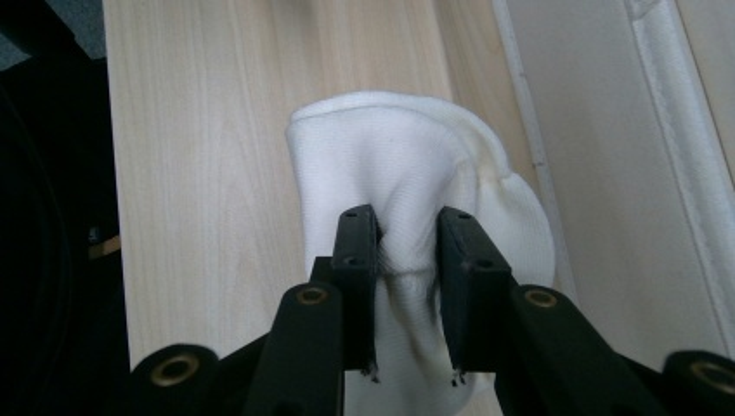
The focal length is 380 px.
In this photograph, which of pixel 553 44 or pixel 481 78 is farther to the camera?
pixel 481 78

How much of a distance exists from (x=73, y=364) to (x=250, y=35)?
270mm

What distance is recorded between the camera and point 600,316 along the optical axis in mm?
180

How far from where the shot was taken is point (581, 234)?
0.186 metres

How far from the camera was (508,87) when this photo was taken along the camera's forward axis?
0.738 feet

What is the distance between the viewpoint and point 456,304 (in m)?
0.079

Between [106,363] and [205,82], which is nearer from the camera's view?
[205,82]

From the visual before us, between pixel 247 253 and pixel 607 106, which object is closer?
pixel 607 106

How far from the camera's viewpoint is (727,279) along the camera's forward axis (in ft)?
0.360

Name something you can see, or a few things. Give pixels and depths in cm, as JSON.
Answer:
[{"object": "sock", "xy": [390, 156], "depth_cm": 9.6}]

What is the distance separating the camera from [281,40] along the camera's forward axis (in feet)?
0.765

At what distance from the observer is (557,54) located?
180 millimetres

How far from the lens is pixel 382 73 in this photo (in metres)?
0.228

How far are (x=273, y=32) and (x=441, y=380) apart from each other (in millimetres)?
222

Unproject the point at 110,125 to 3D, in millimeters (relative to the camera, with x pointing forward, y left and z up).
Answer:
(330, 227, 73)

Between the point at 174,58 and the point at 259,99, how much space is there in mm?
62

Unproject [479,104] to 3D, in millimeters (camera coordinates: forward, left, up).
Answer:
(223, -67, 61)
